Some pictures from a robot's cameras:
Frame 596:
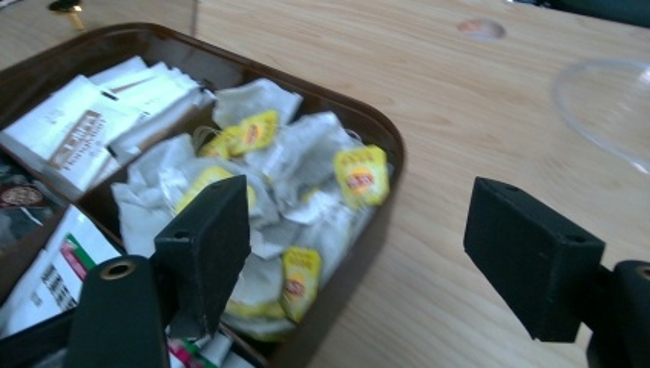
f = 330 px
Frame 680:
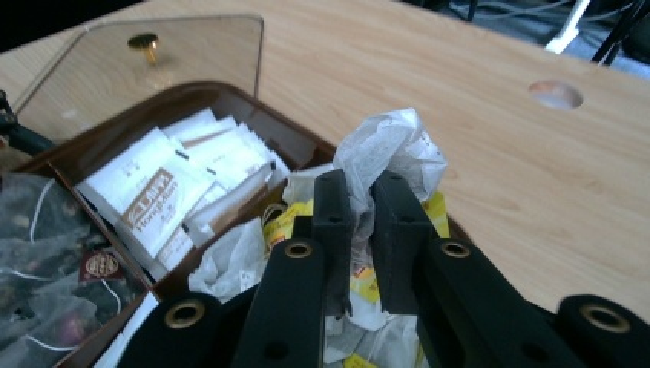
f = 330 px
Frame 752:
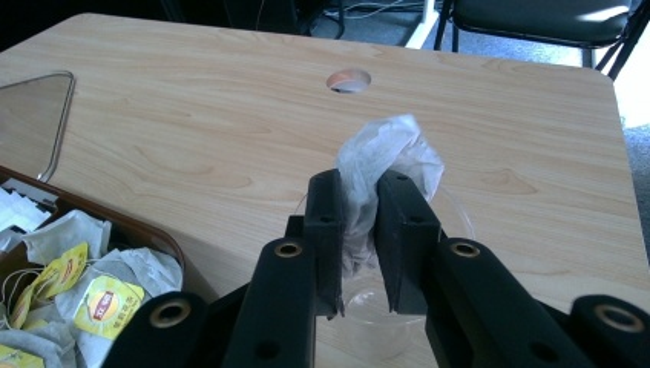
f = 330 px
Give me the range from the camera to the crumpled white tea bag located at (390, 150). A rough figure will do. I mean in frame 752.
10 cm.
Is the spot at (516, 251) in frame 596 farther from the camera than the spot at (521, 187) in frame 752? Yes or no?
No.
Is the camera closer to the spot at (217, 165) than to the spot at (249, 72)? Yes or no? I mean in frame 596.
Yes.
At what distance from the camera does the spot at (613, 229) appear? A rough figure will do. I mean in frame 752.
22 cm.
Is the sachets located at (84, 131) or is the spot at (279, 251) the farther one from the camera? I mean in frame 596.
The sachets located at (84, 131).
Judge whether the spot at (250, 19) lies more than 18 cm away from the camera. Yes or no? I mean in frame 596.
Yes.
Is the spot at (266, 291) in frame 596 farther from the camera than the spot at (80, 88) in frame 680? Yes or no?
No.
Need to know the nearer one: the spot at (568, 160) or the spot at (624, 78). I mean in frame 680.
The spot at (568, 160).
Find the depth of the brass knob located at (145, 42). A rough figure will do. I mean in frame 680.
36 cm.
